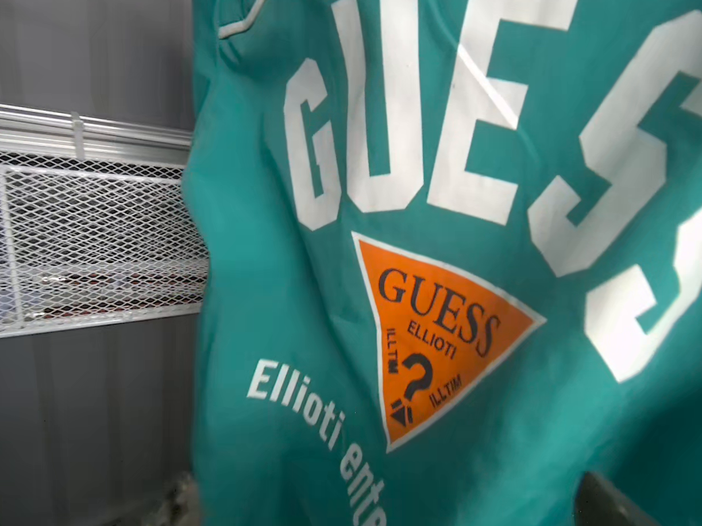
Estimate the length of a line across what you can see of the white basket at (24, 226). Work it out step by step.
Physical size ≈ 16.8 cm
Edges: (10, 107), (38, 332)
Size in the image = √((38 - 10)² + (332 - 107)²) = 227 px
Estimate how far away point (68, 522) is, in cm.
47.1
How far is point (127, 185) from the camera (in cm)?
32.5
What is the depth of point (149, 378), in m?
0.461
